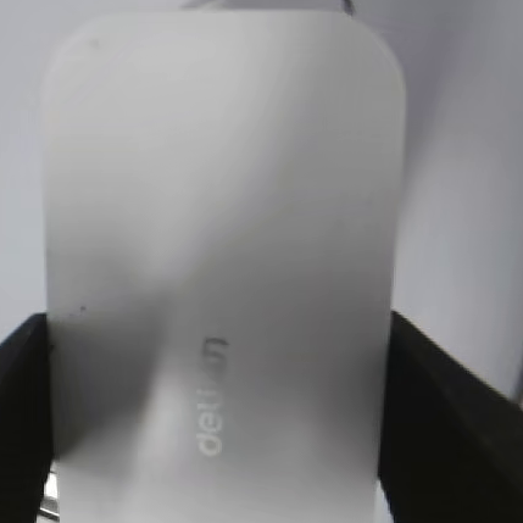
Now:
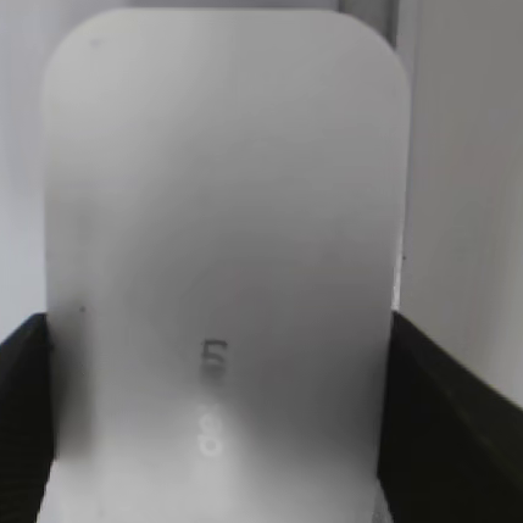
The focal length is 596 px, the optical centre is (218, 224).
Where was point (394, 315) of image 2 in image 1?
on the gripper
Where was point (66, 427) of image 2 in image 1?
moved
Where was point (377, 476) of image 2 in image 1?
on the gripper
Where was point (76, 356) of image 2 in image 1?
moved
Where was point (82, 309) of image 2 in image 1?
moved
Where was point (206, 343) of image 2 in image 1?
moved
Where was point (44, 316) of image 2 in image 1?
on the gripper
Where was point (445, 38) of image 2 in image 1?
out of view
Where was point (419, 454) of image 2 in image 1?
on the gripper
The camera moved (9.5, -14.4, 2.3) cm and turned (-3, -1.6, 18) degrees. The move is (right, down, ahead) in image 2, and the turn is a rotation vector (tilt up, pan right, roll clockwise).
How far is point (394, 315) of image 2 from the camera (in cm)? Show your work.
In image 1: it moves with the camera, so can't triangulate
Estimated depth ~ 11.1 cm
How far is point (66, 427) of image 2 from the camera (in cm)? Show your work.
In image 1: it moved, so can't triangulate
Estimated depth ~ 11.2 cm
